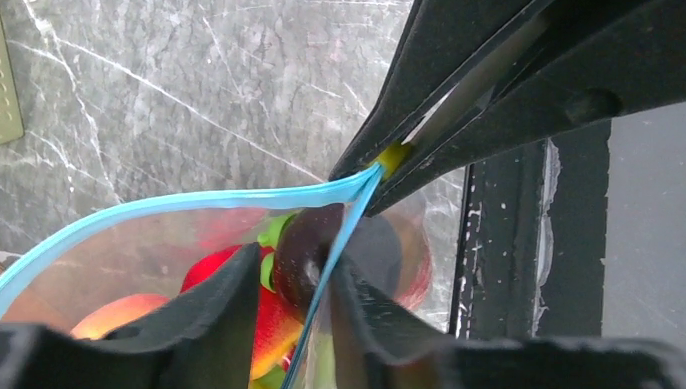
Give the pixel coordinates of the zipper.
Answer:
[190,202]

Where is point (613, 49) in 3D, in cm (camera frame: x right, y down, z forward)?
(4.3, -2.3, 7.2)

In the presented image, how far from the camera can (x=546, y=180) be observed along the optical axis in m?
0.389

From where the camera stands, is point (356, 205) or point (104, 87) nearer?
point (356, 205)

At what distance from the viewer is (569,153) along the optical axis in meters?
0.392

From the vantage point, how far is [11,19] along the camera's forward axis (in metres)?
0.420

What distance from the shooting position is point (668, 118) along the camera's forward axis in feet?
1.304

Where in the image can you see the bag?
[130, 247]

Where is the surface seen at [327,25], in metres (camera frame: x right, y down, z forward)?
(-0.016, -0.162, 0.417)

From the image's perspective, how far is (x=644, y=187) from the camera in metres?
0.388

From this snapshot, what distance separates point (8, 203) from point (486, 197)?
0.447 metres

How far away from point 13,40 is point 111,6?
0.351 feet

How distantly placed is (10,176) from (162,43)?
0.196m

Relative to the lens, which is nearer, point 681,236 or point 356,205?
point 356,205

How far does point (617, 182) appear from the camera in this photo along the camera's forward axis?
1.276 feet

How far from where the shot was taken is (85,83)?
0.409 metres

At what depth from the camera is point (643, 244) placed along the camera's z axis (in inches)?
14.99

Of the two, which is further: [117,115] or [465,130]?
[117,115]

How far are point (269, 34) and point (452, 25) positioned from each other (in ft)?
1.191
